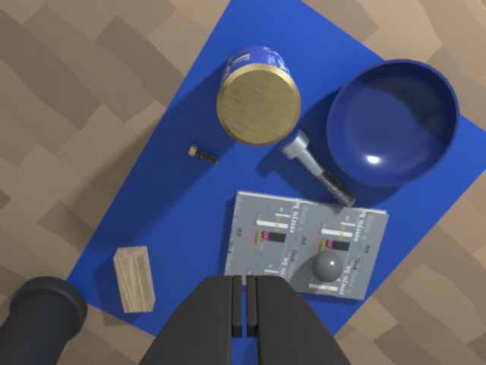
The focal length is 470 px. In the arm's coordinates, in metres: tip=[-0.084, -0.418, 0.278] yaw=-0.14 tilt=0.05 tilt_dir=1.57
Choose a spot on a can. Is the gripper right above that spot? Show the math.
Can: at (257, 97)
Where the gripper would land: (245, 84)
Error right in the picture ≈ 0.010 m
Error up in the picture ≈ -0.011 m
Picture right, in the arm's axes = (cos(yaw), sin(yaw)) = (cos(-0.14), sin(-0.14)) = (0.990, -0.140)
Picture up, in the arm's axes = (-sin(yaw), cos(yaw)) = (0.140, 0.990)
Move = error right × picture right + error up × picture up = 0.010 × (0.990, -0.140) + (-0.011) × (0.140, 0.990) = (0.008, -0.012) m
New position = tip + move = (-0.084, -0.418) + (0.008, -0.012) = (-0.076, -0.430) m
Length of the move = √(0.008² + (-0.012)²) = 0.014 m
Lined up (within 0.02 m)? 0.014 < 0.02, so yes
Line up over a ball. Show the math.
Ball: at (326, 266)
Where the gripper would land: (245, 84)
Error right in the picture ≈ 0.088 m
Error up in the picture ≈ -0.214 m
Picture right, in the arm's axes = (cos(yaw), sin(yaw)) = (cos(-0.14), sin(-0.14)) = (0.990, -0.140)
Picture up, in the arm's axes = (-sin(yaw), cos(yaw)) = (0.140, 0.990)
Move = error right × picture right + error up × picture up = 0.088 × (0.990, -0.140) + (-0.214) × (0.140, 0.990) = (0.057, -0.224) m
New position = tip + move = (-0.084, -0.418) + (0.057, -0.224) = (-0.027, -0.642) m
Length of the move = √(0.057² + (-0.224)²) = 0.231 m
Lined up before the move (within 0.02 m)? 0.231 ≥ 0.02, so no
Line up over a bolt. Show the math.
Bolt: at (201, 154)
Where the gripper would land: (245, 84)
Error right in the picture ≈ -0.047 m
Error up in the picture ≈ -0.097 m
Picture right, in the arm's axes = (cos(yaw), sin(yaw)) = (cos(-0.14), sin(-0.14)) = (0.990, -0.140)
Picture up, in the arm's axes = (-sin(yaw), cos(yaw)) = (0.140, 0.990)
Move = error right × picture right + error up × picture up = -0.047 × (0.990, -0.140) + (-0.097) × (0.140, 0.990) = (-0.060, -0.089) m
New position = tip + move = (-0.084, -0.418) + (-0.060, -0.089) = (-0.144, -0.507) m
Length of the move = √((-0.060)² + (-0.089)²) = 0.107 m
Lined up before the move (within 0.02 m)? 0.107 ≥ 0.02, so no
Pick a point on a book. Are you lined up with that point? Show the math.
Book: at (301, 236)
Where the gripper would land: (245, 84)
Error right in the picture ≈ 0.062 m
Error up in the picture ≈ -0.195 m
Picture right, in the arm's axes = (cos(yaw), sin(yaw)) = (cos(-0.14), sin(-0.14)) = (0.990, -0.140)
Picture up, in the arm's axes = (-sin(yaw), cos(yaw)) = (0.140, 0.990)
Move = error right × picture right + error up × picture up = 0.062 × (0.990, -0.140) + (-0.195) × (0.140, 0.990) = (0.034, -0.202) m
New position = tip + move = (-0.084, -0.418) + (0.034, -0.202) = (-0.050, -0.620) m
Length of the move = √(0.034² + (-0.202)²) = 0.205 m
Lined up (within 0.02 m)? 0.205 ≥ 0.02, so no
